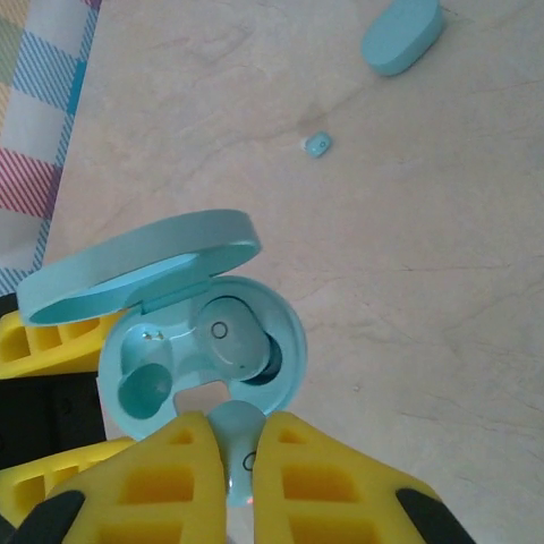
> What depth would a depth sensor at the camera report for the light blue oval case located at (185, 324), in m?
That's 0.116m.
